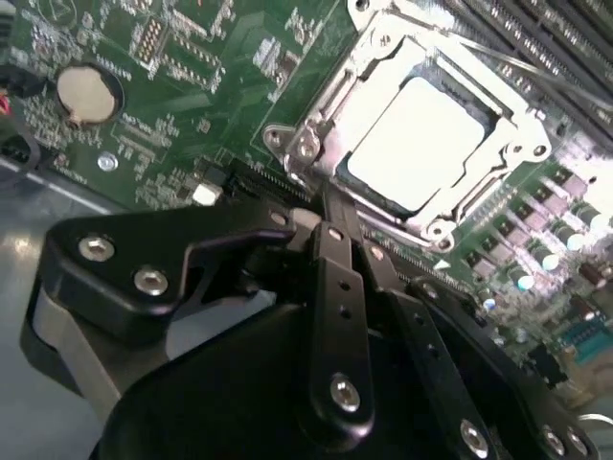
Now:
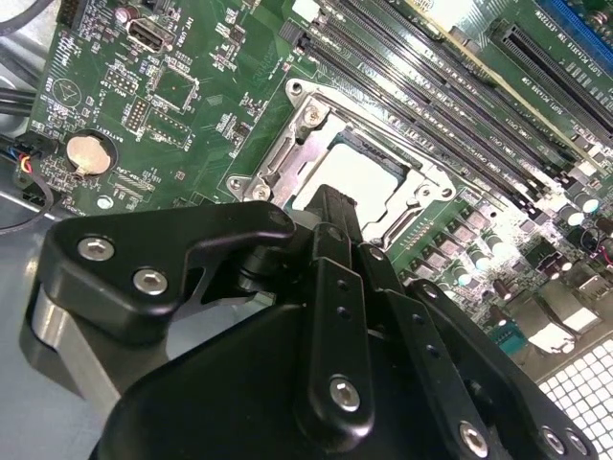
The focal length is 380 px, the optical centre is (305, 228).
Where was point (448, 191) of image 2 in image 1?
[542, 148]
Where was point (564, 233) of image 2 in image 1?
out of view
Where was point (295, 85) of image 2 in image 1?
[360, 0]
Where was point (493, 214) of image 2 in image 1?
[593, 179]
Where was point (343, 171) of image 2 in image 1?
[415, 118]
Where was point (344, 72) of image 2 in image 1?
out of view
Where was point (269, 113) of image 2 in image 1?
[324, 39]
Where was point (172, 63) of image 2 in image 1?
out of view
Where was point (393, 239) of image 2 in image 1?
[467, 211]
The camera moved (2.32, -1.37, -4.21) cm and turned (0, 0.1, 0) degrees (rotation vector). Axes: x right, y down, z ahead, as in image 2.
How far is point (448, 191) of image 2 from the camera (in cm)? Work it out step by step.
In image 1: (542, 148)
Lens distortion: small
Without the rotation = (542, 148) rotated by (0, -0.1, 0) degrees = (541, 148)
Shift in x = 541 - 448 = 93 px
Pixels from centre = 541 - 305 = 236 px
Depth = (focal length * move right - pixels from centre * move ahead) / shift = (380 * 2.32 - 236 * (-4.21)) / 93 = (881.6 - (-993.56)) / 93 = 1875.16 / 93 = 20.2 cm
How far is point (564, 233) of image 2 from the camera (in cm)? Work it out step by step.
In image 1: out of view, so can't triangulate
Depth by eye ≈ 21.5 cm
